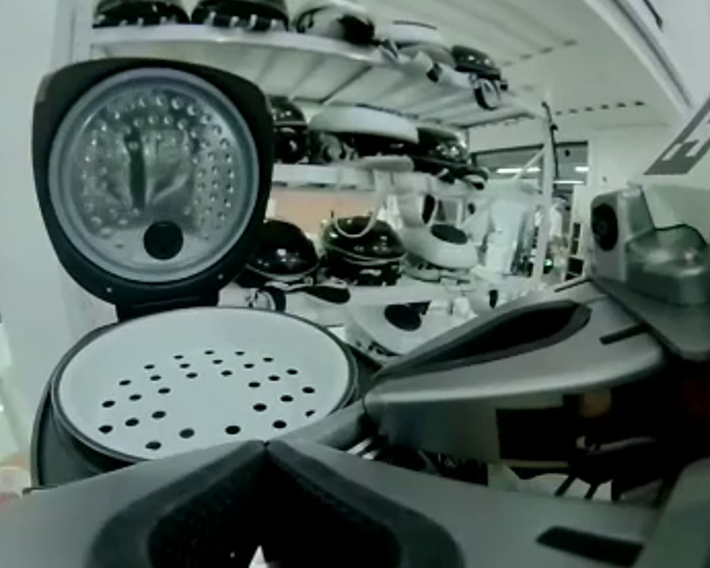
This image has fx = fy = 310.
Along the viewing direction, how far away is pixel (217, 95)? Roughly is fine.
About 0.28 m from the camera.
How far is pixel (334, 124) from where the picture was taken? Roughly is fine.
Roughly 1.00 m from the viewpoint.
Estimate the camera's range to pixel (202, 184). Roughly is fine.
The camera is 0.31 m from pixel (202, 184).
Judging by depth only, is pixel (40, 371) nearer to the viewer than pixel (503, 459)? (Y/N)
N
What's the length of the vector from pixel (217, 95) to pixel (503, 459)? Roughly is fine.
Best guess: 0.37 m.
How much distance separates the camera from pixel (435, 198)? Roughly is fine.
1.17 m.
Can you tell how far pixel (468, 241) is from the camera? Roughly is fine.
1.39 m from the camera.
